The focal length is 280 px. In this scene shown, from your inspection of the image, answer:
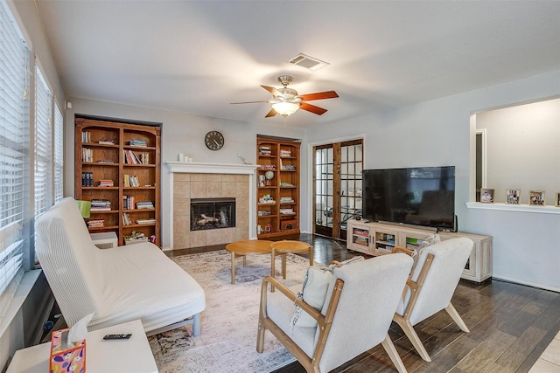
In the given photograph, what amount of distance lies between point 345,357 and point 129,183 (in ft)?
14.8

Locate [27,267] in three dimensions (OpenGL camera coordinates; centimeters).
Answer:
(-171, -55, -190)

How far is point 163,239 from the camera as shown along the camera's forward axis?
16.4 ft

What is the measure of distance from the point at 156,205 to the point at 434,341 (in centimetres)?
454

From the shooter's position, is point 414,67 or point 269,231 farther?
point 269,231

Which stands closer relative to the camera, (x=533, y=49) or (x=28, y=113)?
(x=28, y=113)

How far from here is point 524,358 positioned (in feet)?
6.59

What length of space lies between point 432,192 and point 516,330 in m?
1.97

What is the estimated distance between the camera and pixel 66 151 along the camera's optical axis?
4.21 metres

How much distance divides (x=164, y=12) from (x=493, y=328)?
371 centimetres

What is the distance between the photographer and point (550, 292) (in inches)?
125

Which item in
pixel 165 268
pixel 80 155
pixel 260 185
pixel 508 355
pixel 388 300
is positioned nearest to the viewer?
pixel 388 300

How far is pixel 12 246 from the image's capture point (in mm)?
1595

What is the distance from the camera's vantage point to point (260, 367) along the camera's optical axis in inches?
74.9

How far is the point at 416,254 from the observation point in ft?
7.47

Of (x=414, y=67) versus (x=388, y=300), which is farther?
(x=414, y=67)

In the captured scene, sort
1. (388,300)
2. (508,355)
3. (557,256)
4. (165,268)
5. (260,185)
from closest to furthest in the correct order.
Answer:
(388,300) → (508,355) → (165,268) → (557,256) → (260,185)

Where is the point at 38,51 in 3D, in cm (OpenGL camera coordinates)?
(-190, 106, -220)

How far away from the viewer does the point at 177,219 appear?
5082 mm

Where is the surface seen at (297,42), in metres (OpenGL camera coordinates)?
(0.16, 1.30, -2.51)

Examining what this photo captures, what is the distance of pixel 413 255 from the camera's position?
2279 mm

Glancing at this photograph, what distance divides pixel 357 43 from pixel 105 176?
14.8ft

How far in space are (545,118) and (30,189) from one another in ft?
19.9
